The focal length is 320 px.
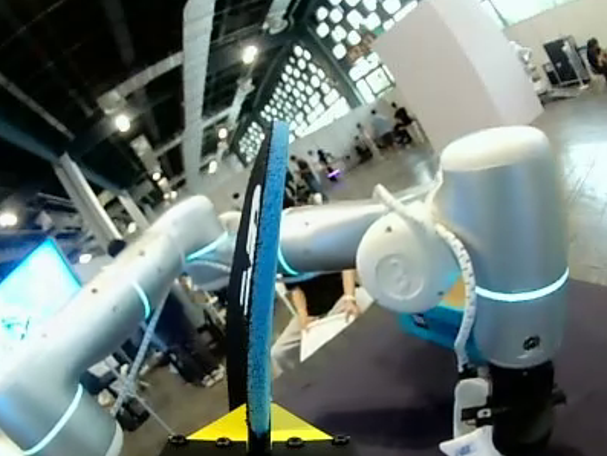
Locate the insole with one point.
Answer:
[257, 248]

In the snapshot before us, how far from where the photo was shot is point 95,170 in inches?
240.69

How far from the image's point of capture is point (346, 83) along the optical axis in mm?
7193

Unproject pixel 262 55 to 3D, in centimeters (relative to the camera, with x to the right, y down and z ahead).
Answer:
(-86.5, -433.3, 717.6)

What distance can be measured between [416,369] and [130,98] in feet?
22.655

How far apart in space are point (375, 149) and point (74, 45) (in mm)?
6686

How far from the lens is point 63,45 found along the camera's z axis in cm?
326.1

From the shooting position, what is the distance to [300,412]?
0.749 meters

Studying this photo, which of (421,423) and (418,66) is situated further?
(418,66)

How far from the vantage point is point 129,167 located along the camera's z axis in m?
6.842

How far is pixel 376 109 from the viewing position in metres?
7.283

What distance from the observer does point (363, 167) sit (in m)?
7.865

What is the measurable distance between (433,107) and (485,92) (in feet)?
3.983

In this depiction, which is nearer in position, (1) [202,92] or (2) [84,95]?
(2) [84,95]

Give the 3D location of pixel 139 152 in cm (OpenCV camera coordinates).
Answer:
(-378.7, -195.5, 685.0)

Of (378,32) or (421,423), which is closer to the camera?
(421,423)

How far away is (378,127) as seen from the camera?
7481 millimetres

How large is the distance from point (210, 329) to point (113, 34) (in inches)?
190.08
